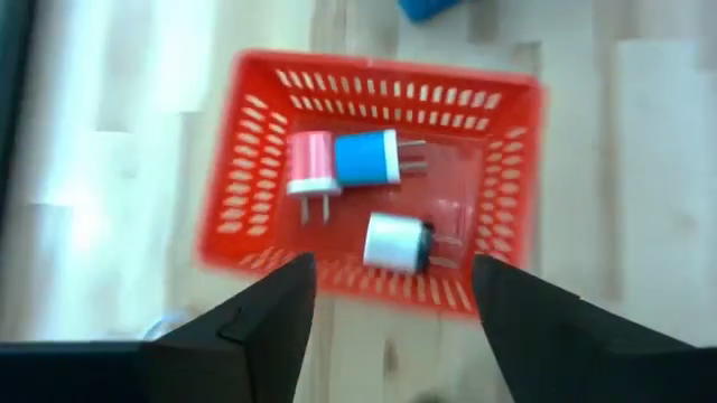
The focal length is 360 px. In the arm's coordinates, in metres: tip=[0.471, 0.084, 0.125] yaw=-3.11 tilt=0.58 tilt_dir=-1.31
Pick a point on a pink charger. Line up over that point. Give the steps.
Pink charger: at (312, 165)
Going straight down, the gripper lands at: (405, 276)
Error right in the picture ≈ -0.049 m
Error up in the picture ≈ 0.061 m
Picture right, in the arm's axes = (cos(yaw), sin(yaw)) = (cos(-3.11), sin(-3.11)) = (-1.000, -0.032)
Picture up, in the arm's axes = (-sin(yaw), cos(yaw)) = (0.032, -1.000)
Move = error right * picture right + error up * picture up = -0.049 * (-1.000, -0.032) + 0.061 * (0.032, -1.000) = (0.051, -0.059) m
Goal = tip + move = (0.471, 0.084) + (0.051, -0.059) = (0.522, 0.025) m
Length of the move = sqrt(0.051^2 + (-0.059)^2) = 0.078 m
Lined up before moving (within 0.02 m)? 0.078 >= 0.02, so no
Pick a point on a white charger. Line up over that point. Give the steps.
White charger: at (394, 242)
Going straight down, the gripper lands at: (405, 276)
Error right in the picture ≈ -0.004 m
Error up in the picture ≈ 0.017 m
Picture right, in the arm's axes = (cos(yaw), sin(yaw)) = (cos(-3.11), sin(-3.11)) = (-1.000, -0.032)
Picture up, in the arm's axes = (-sin(yaw), cos(yaw)) = (0.032, -1.000)
Move = error right * picture right + error up * picture up = -0.004 * (-1.000, -0.032) + 0.017 * (0.032, -1.000) = (0.005, -0.017) m
Goal = tip + move = (0.471, 0.084) + (0.005, -0.017) = (0.476, 0.067) m
Length of the move = sqrt(0.005^2 + (-0.017)^2) = 0.018 m
Lined up before moving (within 0.02 m)? 0.018 < 0.02, so yes
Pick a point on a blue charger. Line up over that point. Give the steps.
Blue charger: at (370, 159)
Going straight down, the gripper lands at: (405, 276)
Error right in the picture ≈ -0.017 m
Error up in the picture ≈ 0.063 m
Picture right, in the arm's axes = (cos(yaw), sin(yaw)) = (cos(-3.11), sin(-3.11)) = (-1.000, -0.032)
Picture up, in the arm's axes = (-sin(yaw), cos(yaw)) = (0.032, -1.000)
Move = error right * picture right + error up * picture up = -0.017 * (-1.000, -0.032) + 0.063 * (0.032, -1.000) = (0.019, -0.062) m
Goal = tip + move = (0.471, 0.084) + (0.019, -0.062) = (0.490, 0.022) m
Length of the move = sqrt(0.019^2 + (-0.062)^2) = 0.065 m
Lined up before moving (within 0.02 m)? 0.065 >= 0.02, so no
